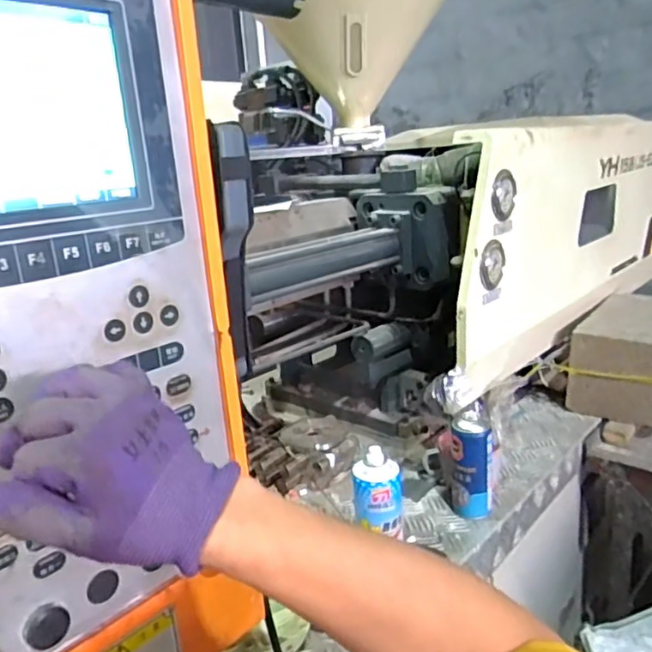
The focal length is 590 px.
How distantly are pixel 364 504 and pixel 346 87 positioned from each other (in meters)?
0.821

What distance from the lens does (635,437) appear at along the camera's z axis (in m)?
1.234

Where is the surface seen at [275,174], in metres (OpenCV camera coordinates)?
(-0.112, -0.337, 1.316)

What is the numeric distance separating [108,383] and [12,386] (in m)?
0.102

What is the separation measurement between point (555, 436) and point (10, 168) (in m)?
1.053

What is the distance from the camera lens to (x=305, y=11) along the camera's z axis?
1.109 m

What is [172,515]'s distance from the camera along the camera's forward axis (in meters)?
0.300

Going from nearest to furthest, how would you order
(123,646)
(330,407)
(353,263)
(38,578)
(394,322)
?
(38,578) < (123,646) < (353,263) < (394,322) < (330,407)

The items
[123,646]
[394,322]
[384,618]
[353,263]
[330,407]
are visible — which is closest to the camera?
[384,618]

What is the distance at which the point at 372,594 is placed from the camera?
325 mm

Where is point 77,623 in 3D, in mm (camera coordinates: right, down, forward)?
(-180, 215, 428)

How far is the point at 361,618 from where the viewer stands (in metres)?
0.322

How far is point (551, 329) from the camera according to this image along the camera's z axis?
48.78 inches

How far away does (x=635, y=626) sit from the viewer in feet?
3.655

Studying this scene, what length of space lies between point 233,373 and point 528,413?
96.9 cm

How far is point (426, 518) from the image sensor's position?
0.973 metres

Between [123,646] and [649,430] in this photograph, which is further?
[649,430]

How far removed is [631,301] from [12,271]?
136.2 cm

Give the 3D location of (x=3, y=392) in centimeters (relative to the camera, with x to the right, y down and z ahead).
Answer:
(-20.5, 4.2, 37.6)

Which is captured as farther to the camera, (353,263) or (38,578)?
(353,263)

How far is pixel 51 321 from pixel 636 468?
1.077m

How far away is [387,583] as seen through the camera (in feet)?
1.080

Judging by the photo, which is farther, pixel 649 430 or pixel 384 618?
pixel 649 430
